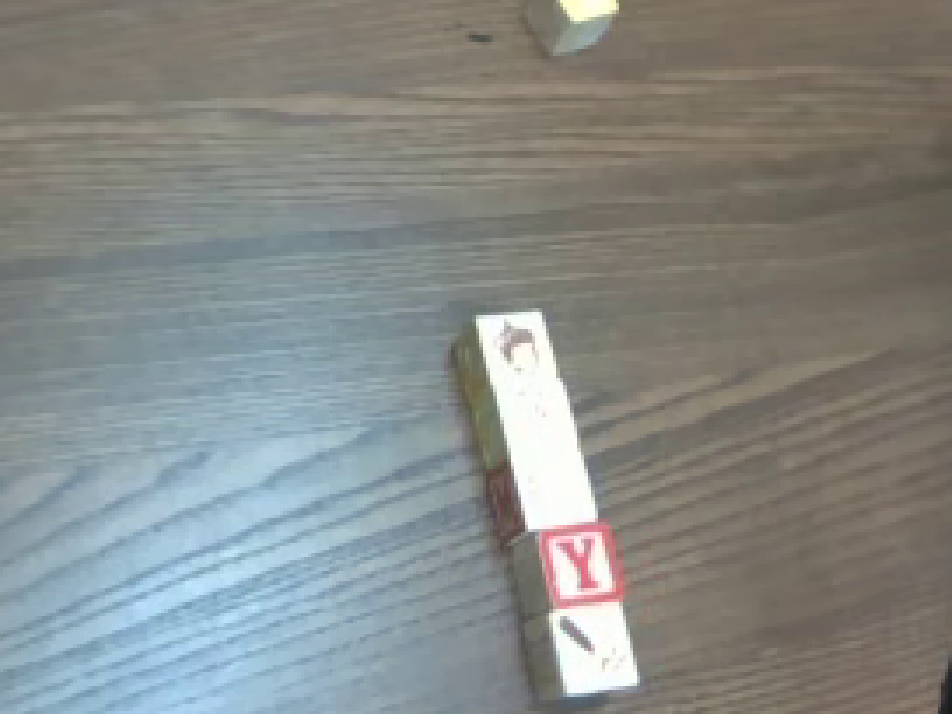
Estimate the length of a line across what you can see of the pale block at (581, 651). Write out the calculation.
True span ≈ 3.9 cm
Edge pixels: (527, 661), (630, 644)
Span in pixels = √((630 − 527)² + (661 − 644)²) = 104 px
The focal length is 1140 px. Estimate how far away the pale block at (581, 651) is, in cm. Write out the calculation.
Distance = focal length × true span / span in pixels = 1140 × 3.9 / 104 = 42.8 cm
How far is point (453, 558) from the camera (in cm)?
45.5
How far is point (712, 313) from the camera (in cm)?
53.3
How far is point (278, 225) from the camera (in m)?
0.50
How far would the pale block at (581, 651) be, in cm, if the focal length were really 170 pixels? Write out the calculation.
Distance = focal length × true span / span in pixels = 170 × 3.9 / 104 = 6.4 cm
